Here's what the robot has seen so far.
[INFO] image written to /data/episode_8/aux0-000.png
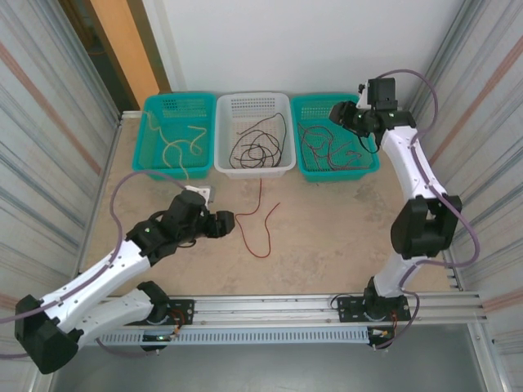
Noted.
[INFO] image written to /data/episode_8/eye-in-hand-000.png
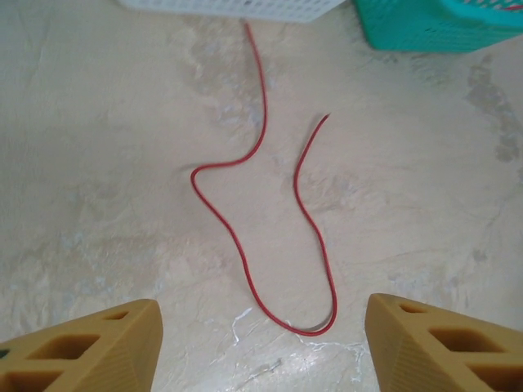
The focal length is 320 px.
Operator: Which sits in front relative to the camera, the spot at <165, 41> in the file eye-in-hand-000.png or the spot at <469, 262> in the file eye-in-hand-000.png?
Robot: The spot at <165, 41> in the file eye-in-hand-000.png.
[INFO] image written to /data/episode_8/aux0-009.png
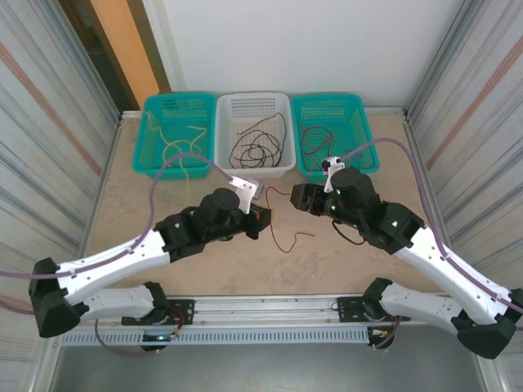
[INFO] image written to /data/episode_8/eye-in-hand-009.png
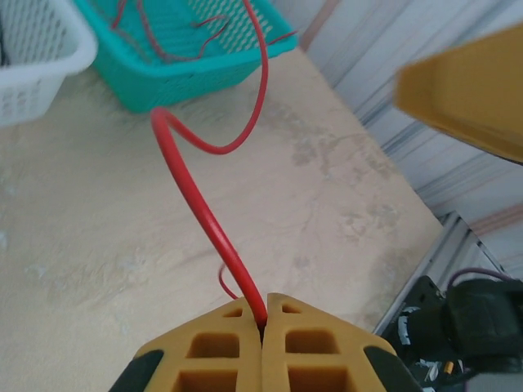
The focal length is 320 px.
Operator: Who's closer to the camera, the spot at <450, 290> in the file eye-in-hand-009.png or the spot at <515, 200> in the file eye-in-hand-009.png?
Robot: The spot at <450, 290> in the file eye-in-hand-009.png.
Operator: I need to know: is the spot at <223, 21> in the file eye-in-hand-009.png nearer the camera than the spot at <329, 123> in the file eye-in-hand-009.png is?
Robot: Yes.
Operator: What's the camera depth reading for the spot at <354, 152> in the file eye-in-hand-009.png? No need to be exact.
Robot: 0.56 meters.
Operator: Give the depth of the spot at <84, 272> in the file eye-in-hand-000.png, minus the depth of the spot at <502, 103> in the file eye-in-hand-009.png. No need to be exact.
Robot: 0.14 meters.
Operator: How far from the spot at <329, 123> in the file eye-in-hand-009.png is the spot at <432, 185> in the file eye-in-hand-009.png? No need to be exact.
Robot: 0.26 meters.
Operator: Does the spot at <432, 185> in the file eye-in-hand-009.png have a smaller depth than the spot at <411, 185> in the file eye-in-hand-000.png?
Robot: No.
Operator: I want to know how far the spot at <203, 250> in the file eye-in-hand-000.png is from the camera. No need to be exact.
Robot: 0.24 meters.
